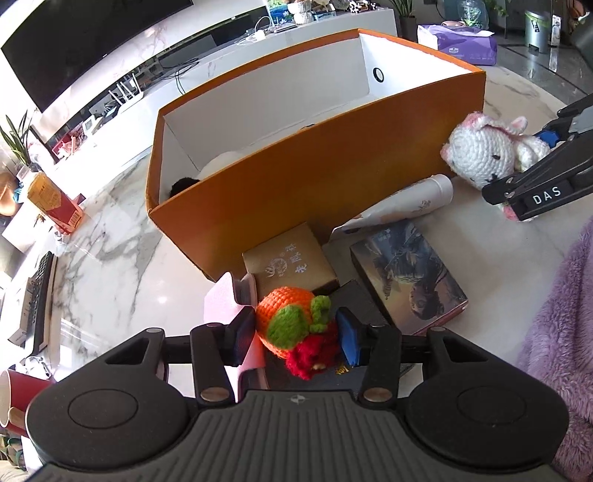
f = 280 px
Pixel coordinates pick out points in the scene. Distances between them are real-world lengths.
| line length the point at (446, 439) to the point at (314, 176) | 6.6in |
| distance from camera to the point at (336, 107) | 14.6in |
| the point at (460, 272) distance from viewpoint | 7.8in |
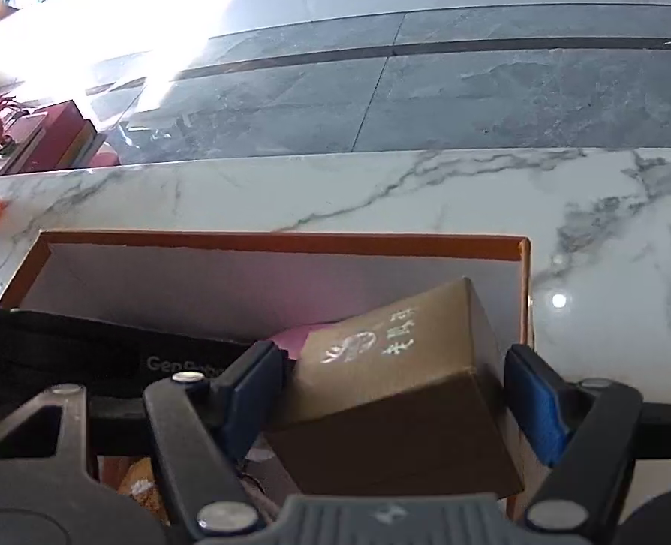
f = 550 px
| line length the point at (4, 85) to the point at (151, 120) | 49.8in |
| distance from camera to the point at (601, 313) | 12.4in |
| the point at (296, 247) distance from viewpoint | 10.5in |
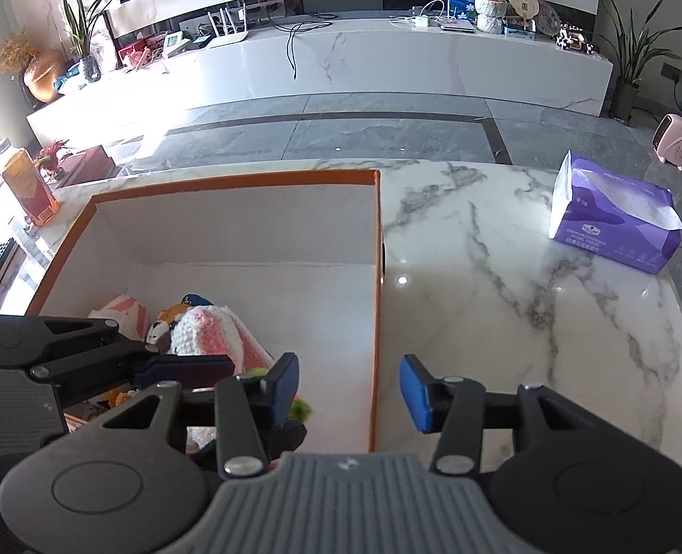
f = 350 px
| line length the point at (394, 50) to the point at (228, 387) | 61.5in |
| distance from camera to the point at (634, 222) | 11.0in |
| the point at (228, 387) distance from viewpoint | 3.7in |
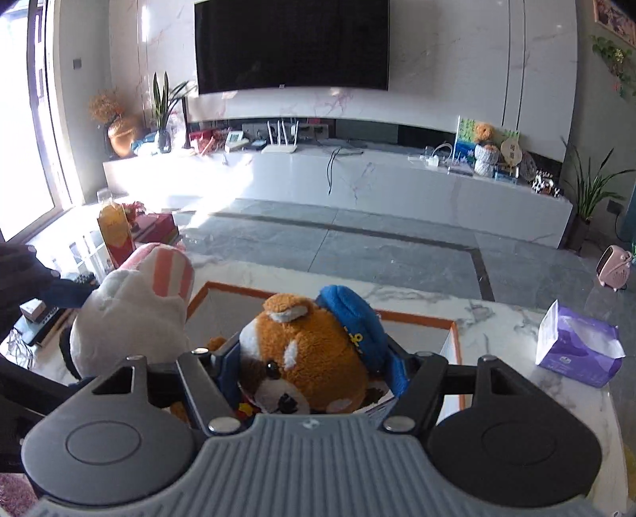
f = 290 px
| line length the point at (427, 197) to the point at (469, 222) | 11.4in |
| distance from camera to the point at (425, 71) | 51.2in |
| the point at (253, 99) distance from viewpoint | 65.4in |
